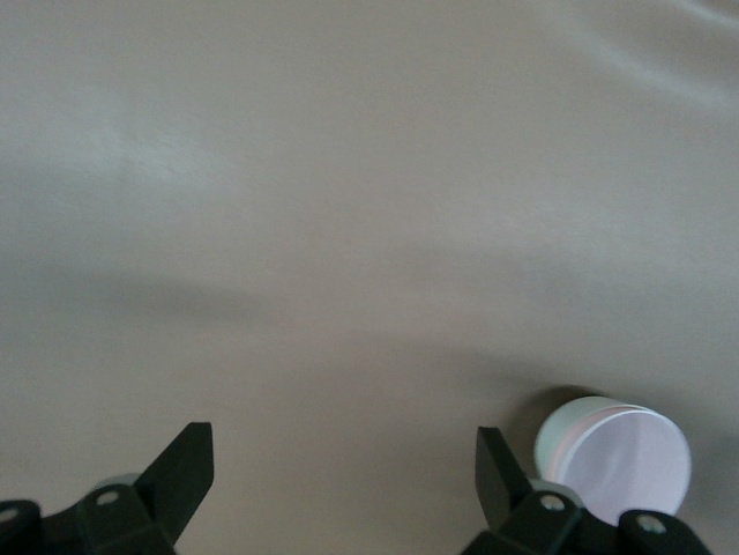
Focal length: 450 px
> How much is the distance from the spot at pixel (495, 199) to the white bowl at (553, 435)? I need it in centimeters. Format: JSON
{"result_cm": 19.9}
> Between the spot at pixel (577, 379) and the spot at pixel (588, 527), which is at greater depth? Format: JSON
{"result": "spot at pixel (577, 379)"}
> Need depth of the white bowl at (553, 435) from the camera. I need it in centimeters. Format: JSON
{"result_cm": 36.5}
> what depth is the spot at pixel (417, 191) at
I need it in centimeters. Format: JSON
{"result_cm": 35.7}
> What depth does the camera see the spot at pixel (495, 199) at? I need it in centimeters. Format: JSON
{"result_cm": 36.2}
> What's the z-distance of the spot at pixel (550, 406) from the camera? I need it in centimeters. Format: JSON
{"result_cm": 38.9}
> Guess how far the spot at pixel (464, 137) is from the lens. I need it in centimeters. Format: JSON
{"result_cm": 35.4}
